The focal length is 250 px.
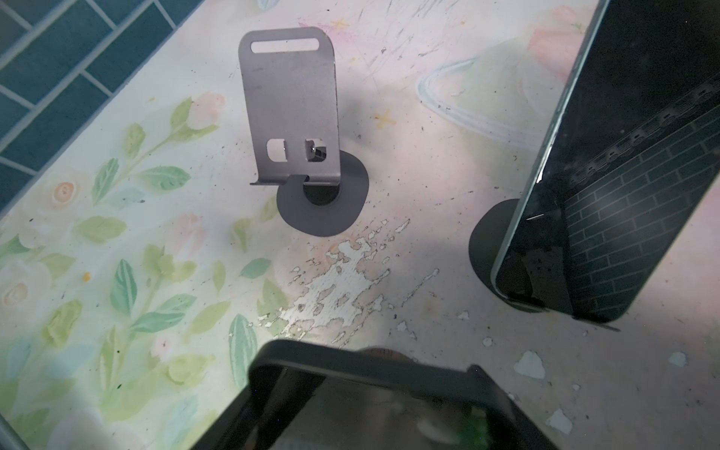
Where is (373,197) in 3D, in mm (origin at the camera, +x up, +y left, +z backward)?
(32, -7, -232)

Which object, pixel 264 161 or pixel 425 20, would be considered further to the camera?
pixel 425 20

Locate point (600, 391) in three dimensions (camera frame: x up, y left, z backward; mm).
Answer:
(-102, -165, -177)

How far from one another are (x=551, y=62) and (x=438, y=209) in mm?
194

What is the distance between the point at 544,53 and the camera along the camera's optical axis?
0.860 feet

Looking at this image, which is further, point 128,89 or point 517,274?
point 128,89

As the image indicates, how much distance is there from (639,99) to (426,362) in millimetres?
181

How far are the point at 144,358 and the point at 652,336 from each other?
394 millimetres

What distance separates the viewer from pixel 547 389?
0.591ft

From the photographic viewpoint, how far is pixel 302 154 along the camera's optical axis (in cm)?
17.1

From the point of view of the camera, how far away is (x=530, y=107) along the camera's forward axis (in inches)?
9.68

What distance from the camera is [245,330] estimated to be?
8.19 inches

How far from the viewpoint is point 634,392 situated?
176mm

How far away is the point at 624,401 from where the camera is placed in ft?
0.57

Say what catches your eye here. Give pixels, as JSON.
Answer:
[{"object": "phone", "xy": [370, 405]}]

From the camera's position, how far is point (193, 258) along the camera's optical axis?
23.0 centimetres

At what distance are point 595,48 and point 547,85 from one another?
180mm

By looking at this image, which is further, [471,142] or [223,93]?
[223,93]
